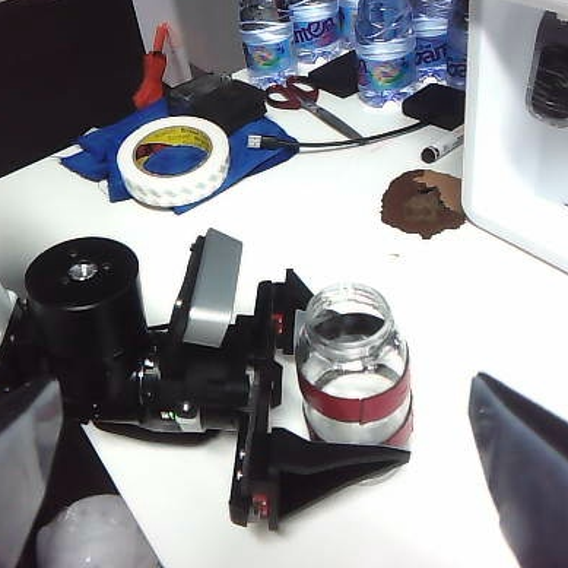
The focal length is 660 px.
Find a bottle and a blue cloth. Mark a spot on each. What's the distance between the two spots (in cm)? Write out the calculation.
Bottle: pixel (386, 75), depth ~ 75.7 cm
Blue cloth: pixel (94, 162), depth ~ 75.9 cm
Gap across the image ~ 34.8 cm
Depth gap = 75.9 - 75.7 = 0.2 cm
Total distance = sqrt(gap across the image**2 + depth gap**2) = sqrt(34.8**2 + 0.2**2) = 34.8 cm
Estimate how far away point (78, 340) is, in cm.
36.3
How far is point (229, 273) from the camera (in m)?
0.357
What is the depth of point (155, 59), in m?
2.344
